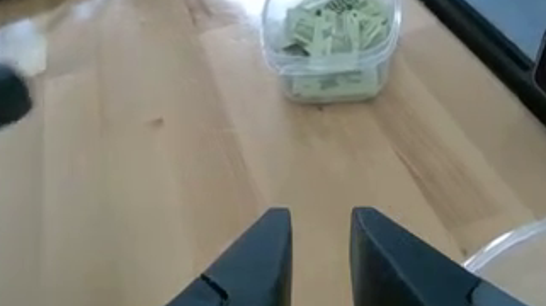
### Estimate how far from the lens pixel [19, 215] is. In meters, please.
0.376 metres

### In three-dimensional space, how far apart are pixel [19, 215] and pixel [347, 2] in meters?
0.295 metres

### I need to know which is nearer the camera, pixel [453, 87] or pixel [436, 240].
Pixel [436, 240]

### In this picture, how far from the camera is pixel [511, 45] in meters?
0.413 metres

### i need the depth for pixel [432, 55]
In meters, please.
0.431 metres

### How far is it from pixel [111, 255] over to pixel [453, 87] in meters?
0.263 metres

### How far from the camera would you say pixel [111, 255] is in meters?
0.339 metres

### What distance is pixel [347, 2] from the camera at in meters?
0.442 metres

